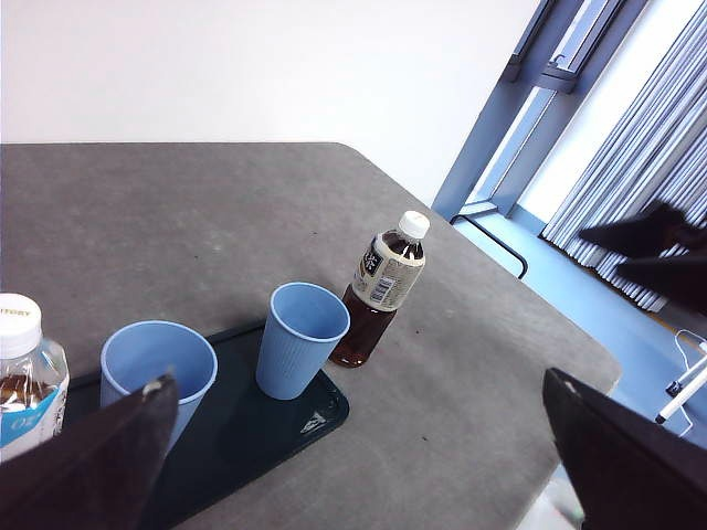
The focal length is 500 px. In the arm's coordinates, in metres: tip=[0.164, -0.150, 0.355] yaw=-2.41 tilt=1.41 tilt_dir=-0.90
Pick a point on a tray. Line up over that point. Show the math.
Tray: pixel (241, 433)
Where the gripper would land: below the image
Offset right in the image ≈ -0.010 m
Offset up in the image ≈ 0.249 m
Image right, in the arm's axes = (cos(yaw), sin(yaw)) = (cos(-2.41), sin(-2.41)) = (-0.744, -0.668)
Image up, in the arm's axes = (-sin(yaw), cos(yaw)) = (0.668, -0.744)
Move = offset right × image right + offset up × image up = -0.010 × (-0.744, -0.668) + 0.249 × (0.668, -0.744) = (0.174, -0.179) m
New position = tip + move = (0.164, -0.150) + (0.174, -0.179) = (0.338, -0.329) m
Distance to move = √(0.174² + (-0.179)²) = 0.250 m
Lined up before the move (within 0.02 m)? 0.250 ≥ 0.02, so no
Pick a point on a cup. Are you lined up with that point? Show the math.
Cup: pixel (307, 317)
Where the gripper would land: below the image
Offset right in the image ≈ 0.024 m
Offset up in the image ≈ 0.352 m
Image right, in the arm's axes = (cos(yaw), sin(yaw)) = (cos(-2.41), sin(-2.41)) = (-0.744, -0.668)
Image up, in the arm's axes = (-sin(yaw), cos(yaw)) = (0.668, -0.744)
Move = offset right × image right + offset up × image up = 0.024 × (-0.744, -0.668) + 0.352 × (0.668, -0.744) = (0.217, -0.278) m
New position = tip + move = (0.164, -0.150) + (0.217, -0.278) = (0.381, -0.428) m
Distance to move = √(0.217² + (-0.278)²) = 0.353 m
Lined up (within 0.02 m)? 0.353 ≥ 0.02, so no
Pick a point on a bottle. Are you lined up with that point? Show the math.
Bottle: pixel (387, 275)
Where the gripper would land: below the image
Offset right in the image ≈ 0.090 m
Offset up in the image ≈ 0.367 m
Image right, in the arm's axes = (cos(yaw), sin(yaw)) = (cos(-2.41), sin(-2.41)) = (-0.744, -0.668)
Image up, in the arm's axes = (-sin(yaw), cos(yaw)) = (0.668, -0.744)
Move = offset right × image right + offset up × image up = 0.090 × (-0.744, -0.668) + 0.367 × (0.668, -0.744) = (0.178, -0.333) m
New position = tip + move = (0.164, -0.150) + (0.178, -0.333) = (0.342, -0.483) m
Distance to move = √(0.178² + (-0.333)²) = 0.378 m
Lined up (within 0.02 m)? 0.378 ≥ 0.02, so no
